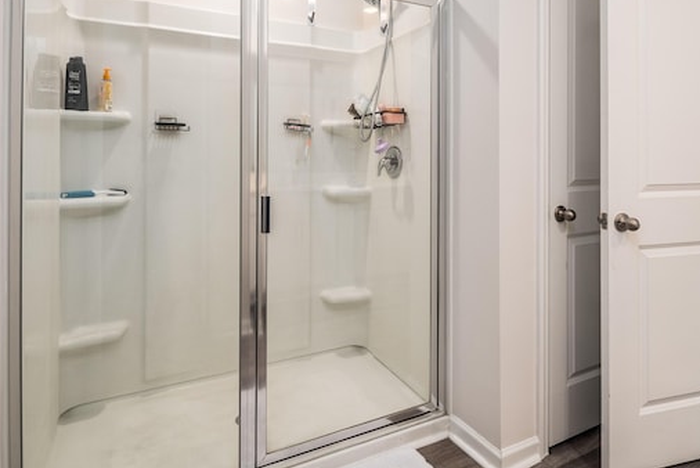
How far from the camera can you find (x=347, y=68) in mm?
2034

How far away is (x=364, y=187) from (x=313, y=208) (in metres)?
0.31

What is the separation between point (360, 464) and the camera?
174cm

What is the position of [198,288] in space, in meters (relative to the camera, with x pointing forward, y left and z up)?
(2.02, 0.69, -0.24)

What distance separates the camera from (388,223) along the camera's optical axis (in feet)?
7.12

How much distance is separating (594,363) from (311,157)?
1.58 metres

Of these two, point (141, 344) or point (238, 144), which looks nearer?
point (238, 144)

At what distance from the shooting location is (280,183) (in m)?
1.76

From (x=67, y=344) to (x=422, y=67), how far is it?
1911mm

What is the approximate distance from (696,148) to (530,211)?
676mm

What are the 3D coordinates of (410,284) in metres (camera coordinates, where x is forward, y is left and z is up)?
(2.11, -0.30, -0.25)

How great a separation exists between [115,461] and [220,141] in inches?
50.8

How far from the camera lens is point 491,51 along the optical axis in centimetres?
159

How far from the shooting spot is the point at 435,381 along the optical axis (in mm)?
1996

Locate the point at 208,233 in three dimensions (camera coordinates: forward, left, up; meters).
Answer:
(1.97, 0.63, 0.01)

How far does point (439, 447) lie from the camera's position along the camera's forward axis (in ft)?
6.07

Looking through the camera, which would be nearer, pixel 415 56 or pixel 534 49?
pixel 534 49

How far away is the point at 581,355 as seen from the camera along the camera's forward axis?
73.1 inches

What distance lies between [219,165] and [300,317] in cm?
78

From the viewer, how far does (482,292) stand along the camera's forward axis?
5.67 feet
